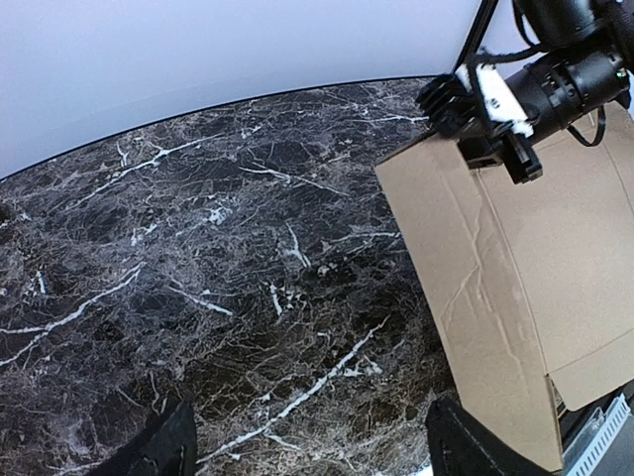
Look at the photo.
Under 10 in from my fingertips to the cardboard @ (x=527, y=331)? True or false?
True
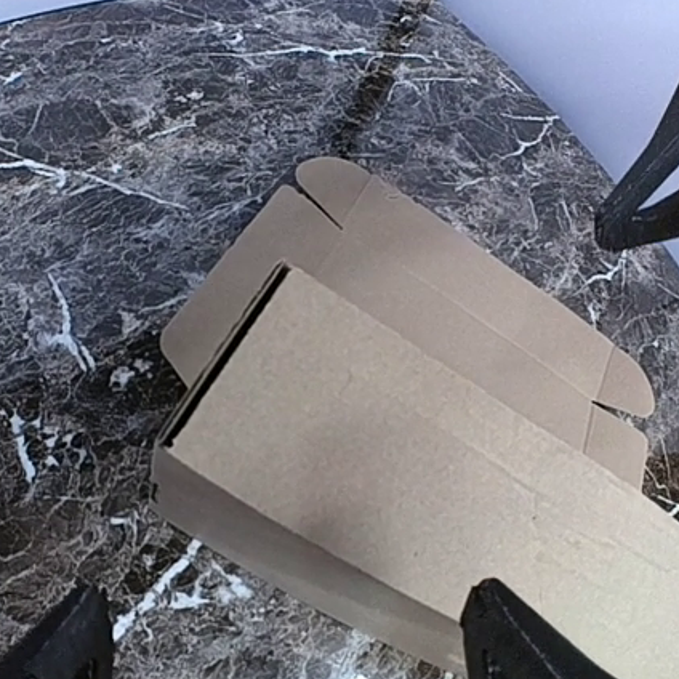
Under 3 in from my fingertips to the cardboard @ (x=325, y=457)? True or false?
True
